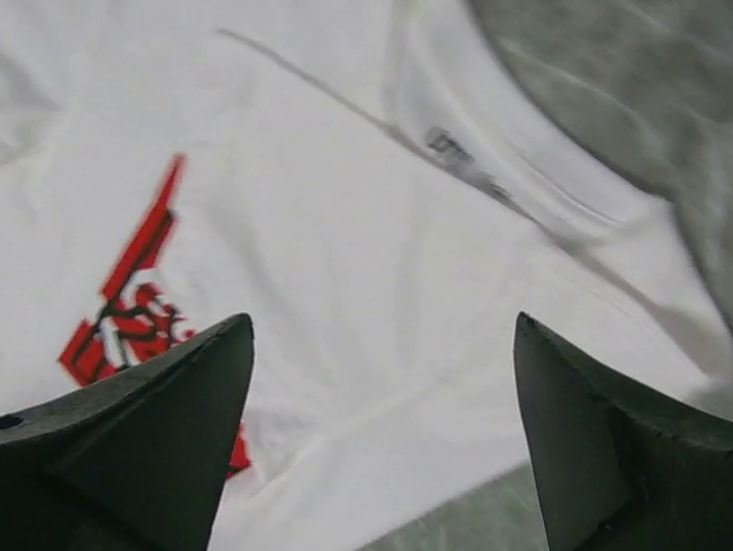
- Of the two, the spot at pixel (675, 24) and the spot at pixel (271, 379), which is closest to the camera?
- The spot at pixel (675, 24).
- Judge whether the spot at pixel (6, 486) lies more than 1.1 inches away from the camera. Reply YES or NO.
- YES.
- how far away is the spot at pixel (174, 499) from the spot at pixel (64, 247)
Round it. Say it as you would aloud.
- Fifteen inches.
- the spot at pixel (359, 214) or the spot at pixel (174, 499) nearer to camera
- The spot at pixel (174, 499).
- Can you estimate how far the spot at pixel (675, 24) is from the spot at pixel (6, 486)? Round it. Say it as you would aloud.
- Ten inches.
